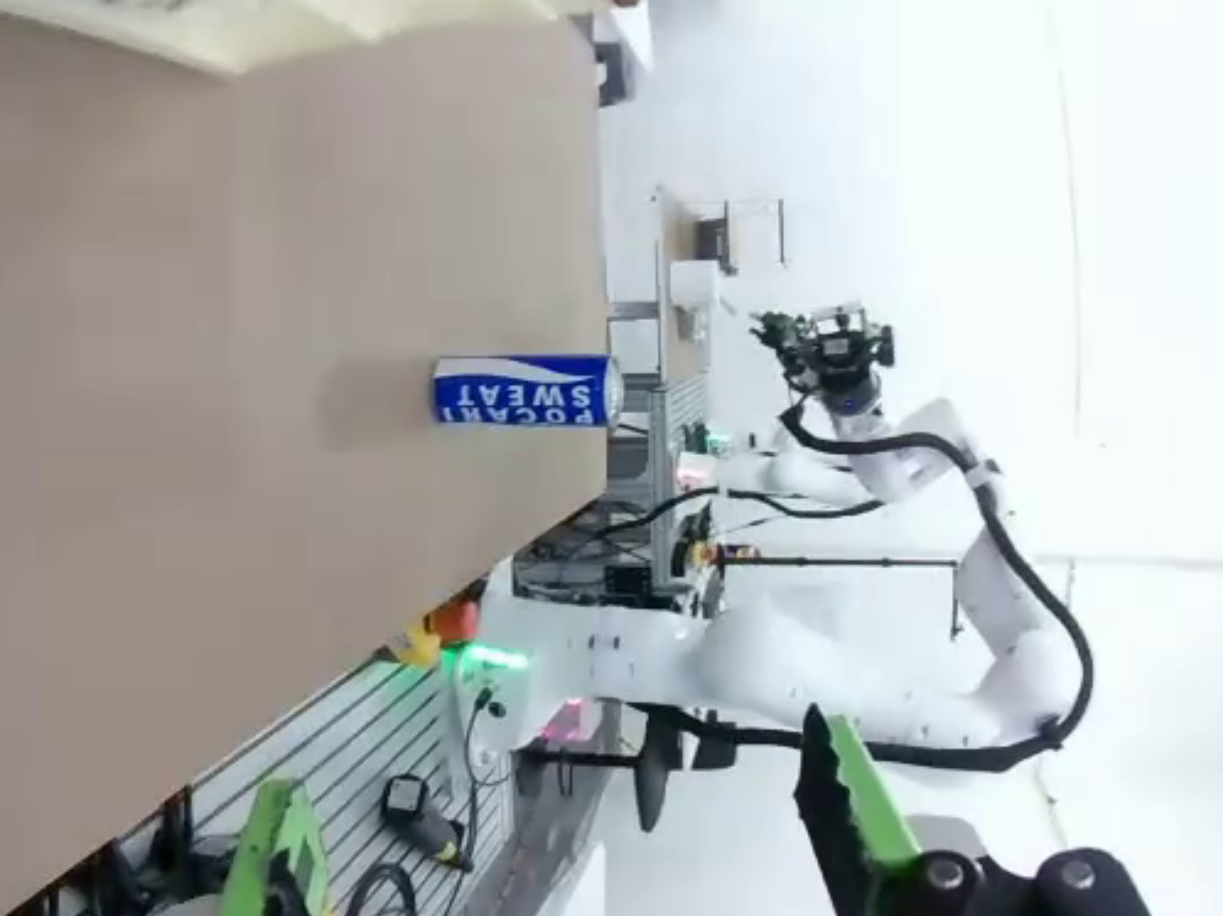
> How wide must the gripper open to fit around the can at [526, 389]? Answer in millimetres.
51
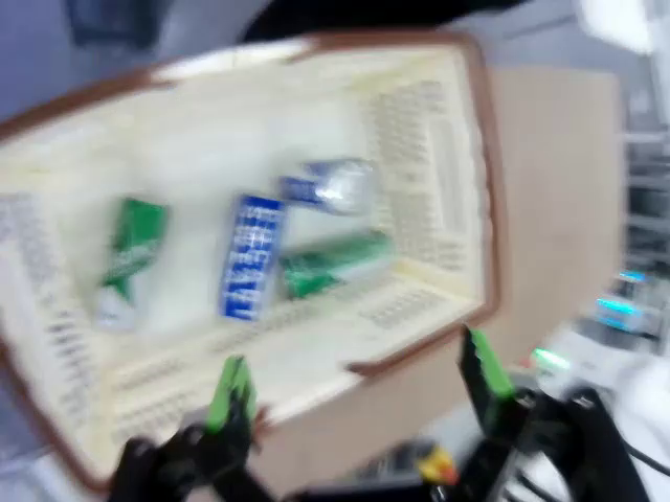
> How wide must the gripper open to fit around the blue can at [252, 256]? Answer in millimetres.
52
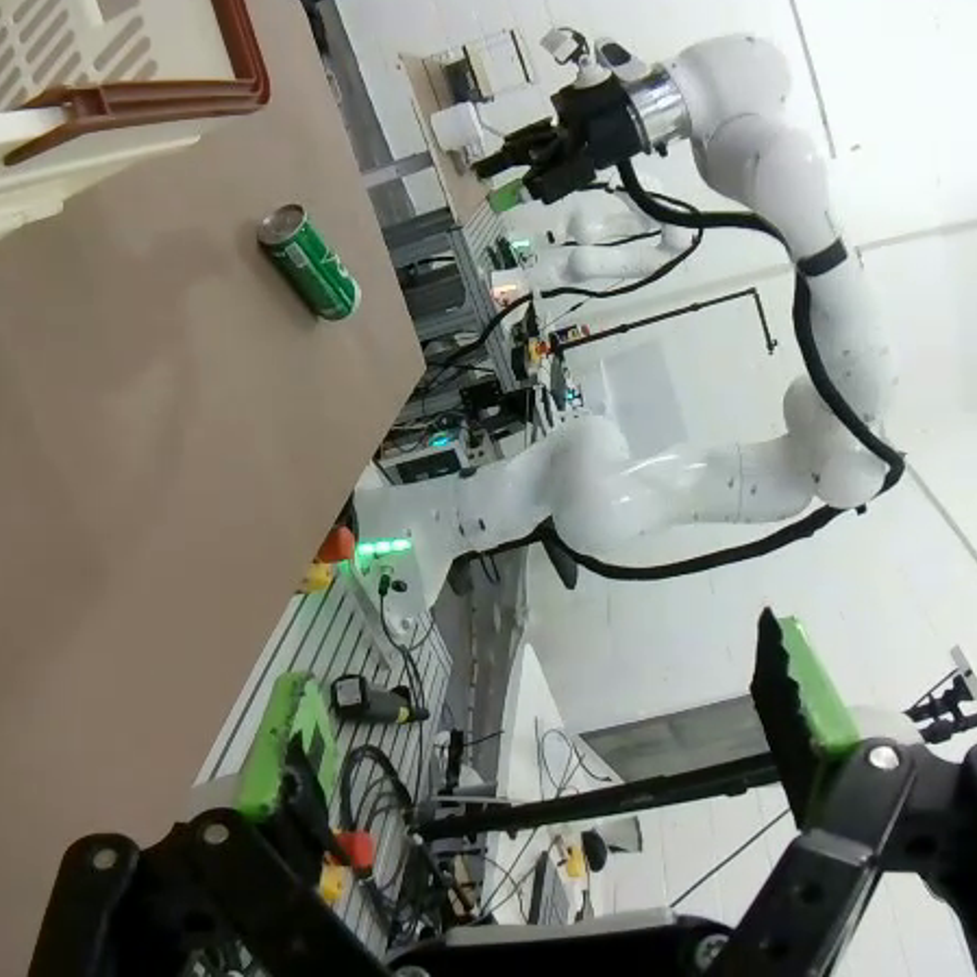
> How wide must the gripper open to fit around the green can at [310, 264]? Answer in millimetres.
54
